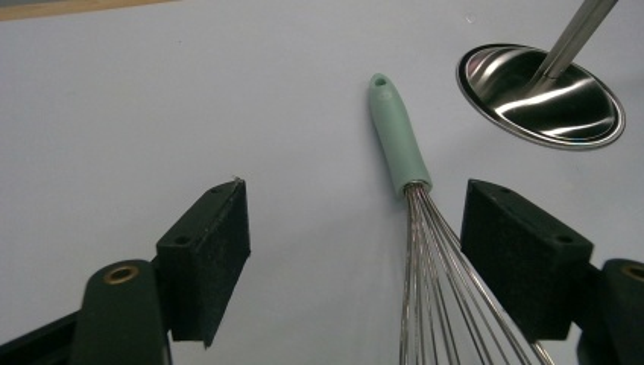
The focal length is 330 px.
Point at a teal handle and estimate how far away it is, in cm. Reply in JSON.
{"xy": [407, 171], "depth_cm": 20.0}
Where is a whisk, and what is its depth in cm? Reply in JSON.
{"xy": [457, 330], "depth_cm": 16.7}
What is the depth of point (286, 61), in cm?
29.8
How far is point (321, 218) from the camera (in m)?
0.203
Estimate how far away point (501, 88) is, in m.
0.290
